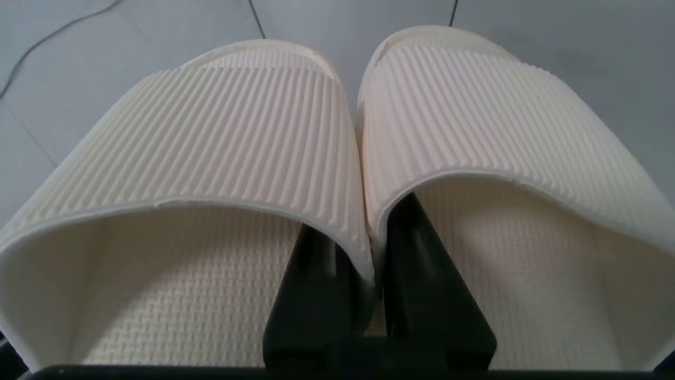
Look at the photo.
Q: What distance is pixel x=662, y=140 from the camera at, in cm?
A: Approximately 30.2cm.
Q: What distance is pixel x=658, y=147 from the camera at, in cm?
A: Approximately 30.1cm.
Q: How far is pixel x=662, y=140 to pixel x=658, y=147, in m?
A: It's about 0.008m.
